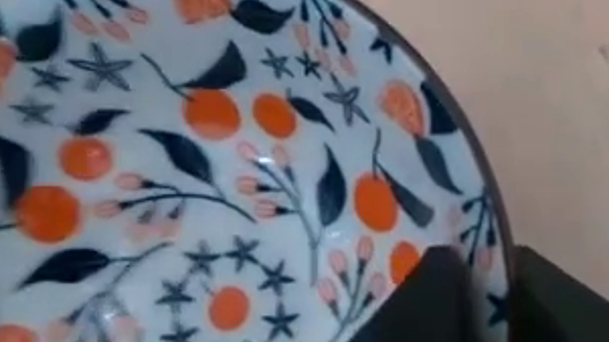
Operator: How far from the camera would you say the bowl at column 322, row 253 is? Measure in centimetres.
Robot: 12.3 cm
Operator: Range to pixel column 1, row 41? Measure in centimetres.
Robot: 11.6 cm
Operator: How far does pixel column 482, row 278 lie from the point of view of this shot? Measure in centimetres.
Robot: 9.2 cm
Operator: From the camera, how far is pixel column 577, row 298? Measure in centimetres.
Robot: 7.9 cm
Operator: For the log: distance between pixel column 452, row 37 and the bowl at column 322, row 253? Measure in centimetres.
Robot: 6.7 cm
